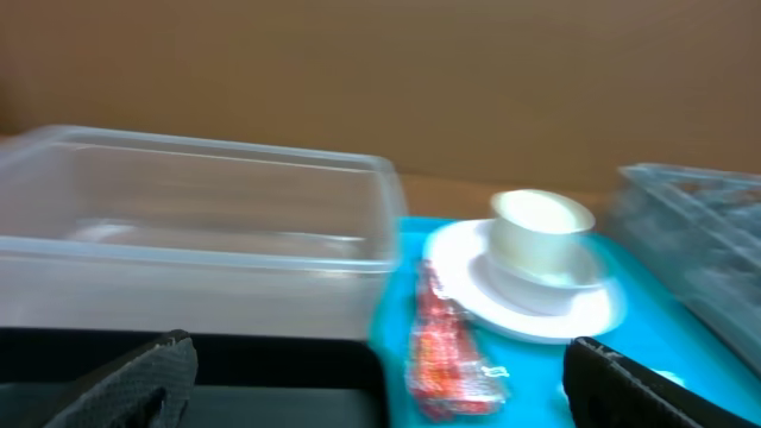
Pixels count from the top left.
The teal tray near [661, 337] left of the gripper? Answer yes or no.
No
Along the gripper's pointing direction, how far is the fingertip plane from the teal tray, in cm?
20.9 cm along the approach axis.
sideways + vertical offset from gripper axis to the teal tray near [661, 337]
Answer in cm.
You'd move 27.0 cm to the right and 19.5 cm down.
